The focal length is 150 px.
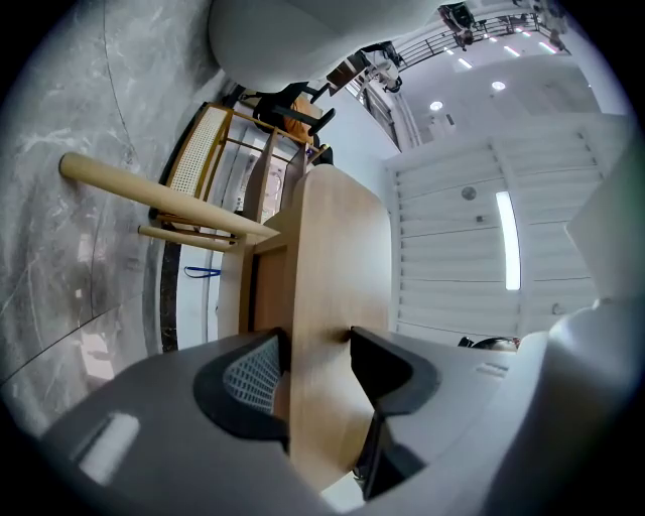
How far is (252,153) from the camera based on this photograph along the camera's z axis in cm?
104.8

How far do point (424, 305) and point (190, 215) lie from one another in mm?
2901

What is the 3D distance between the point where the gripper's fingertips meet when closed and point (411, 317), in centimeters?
287.7

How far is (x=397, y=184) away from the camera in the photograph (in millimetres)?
2790

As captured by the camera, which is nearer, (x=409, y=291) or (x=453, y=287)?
(x=453, y=287)

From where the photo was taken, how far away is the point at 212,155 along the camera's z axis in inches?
21.37

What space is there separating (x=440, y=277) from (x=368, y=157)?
7.600 ft

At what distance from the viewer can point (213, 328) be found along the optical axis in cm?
81.6

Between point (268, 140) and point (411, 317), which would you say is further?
point (411, 317)

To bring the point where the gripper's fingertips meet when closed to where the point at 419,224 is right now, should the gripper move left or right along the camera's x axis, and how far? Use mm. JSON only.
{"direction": "right", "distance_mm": 1747}

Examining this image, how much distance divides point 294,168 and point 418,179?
2.681m

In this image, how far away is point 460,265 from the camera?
1.833 m

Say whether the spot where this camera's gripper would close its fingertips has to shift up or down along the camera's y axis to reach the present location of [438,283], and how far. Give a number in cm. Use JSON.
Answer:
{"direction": "down", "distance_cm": 40.2}

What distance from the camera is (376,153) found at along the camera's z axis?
2.520 meters

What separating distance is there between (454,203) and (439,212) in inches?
11.17

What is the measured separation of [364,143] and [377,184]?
787mm

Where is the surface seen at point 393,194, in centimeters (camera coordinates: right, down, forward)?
(143.0, -120.6, 270.9)

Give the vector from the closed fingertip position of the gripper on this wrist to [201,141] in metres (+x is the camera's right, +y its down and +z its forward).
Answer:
(-0.562, -0.581, 0.385)

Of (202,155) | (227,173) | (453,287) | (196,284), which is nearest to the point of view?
(202,155)

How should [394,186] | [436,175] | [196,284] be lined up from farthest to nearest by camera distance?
1. [394,186]
2. [436,175]
3. [196,284]

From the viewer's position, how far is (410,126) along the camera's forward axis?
427.3cm

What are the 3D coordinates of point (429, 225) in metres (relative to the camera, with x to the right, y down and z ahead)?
(1.866, -0.514, 2.257)

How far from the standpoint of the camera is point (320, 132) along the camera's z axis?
1571mm

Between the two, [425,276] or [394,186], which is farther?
[394,186]

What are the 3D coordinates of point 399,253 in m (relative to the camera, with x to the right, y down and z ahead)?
(1.437, -0.032, 2.592)

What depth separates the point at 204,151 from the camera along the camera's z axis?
512mm

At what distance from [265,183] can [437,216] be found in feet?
8.855
